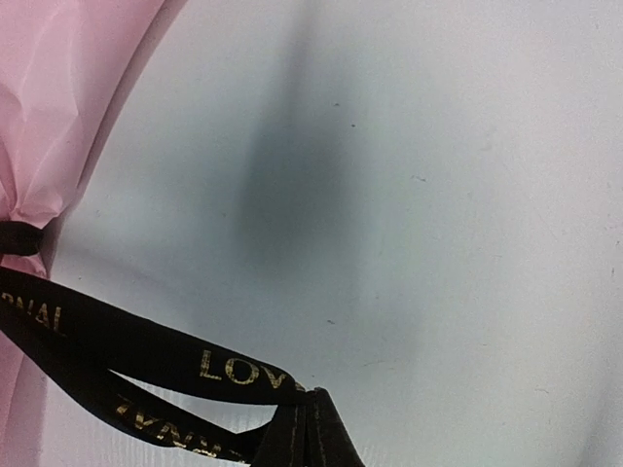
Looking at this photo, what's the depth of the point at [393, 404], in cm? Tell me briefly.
Its depth is about 13.7 cm.

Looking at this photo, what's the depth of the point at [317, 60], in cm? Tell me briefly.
Its depth is about 15.8 cm.

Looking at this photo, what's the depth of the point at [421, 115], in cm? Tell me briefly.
Its depth is about 15.7 cm.

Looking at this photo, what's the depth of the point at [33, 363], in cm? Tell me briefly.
Its depth is about 12.6 cm.

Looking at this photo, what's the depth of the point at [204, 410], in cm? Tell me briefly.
Its depth is about 13.1 cm.

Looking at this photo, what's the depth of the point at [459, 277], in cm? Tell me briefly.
Its depth is about 14.7 cm.

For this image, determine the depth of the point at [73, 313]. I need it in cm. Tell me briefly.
It's 8.9 cm away.

